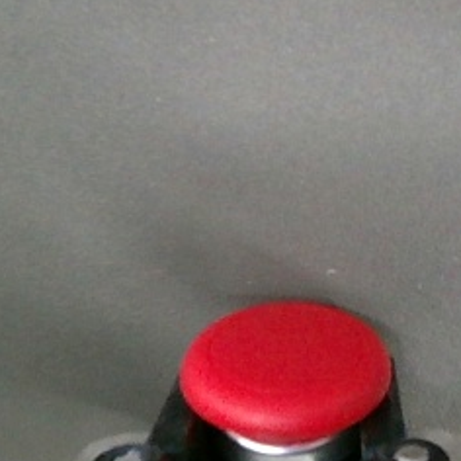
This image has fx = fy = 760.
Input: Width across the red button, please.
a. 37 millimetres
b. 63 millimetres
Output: a
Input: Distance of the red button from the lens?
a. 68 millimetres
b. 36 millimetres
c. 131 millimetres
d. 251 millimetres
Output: c
